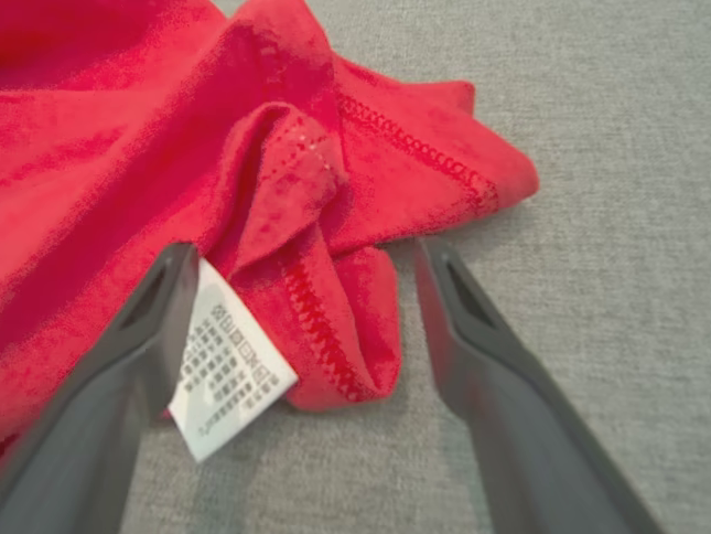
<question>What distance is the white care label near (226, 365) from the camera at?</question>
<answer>10.9 centimeters</answer>
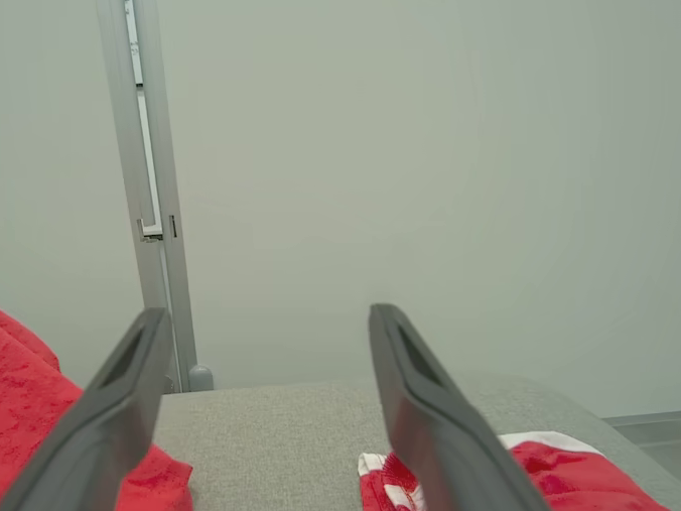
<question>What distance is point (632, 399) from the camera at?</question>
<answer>98.4 centimeters</answer>
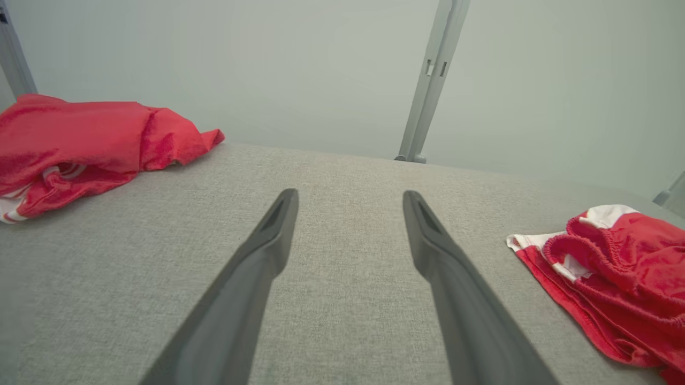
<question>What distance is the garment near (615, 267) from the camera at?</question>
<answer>20.7 centimeters</answer>
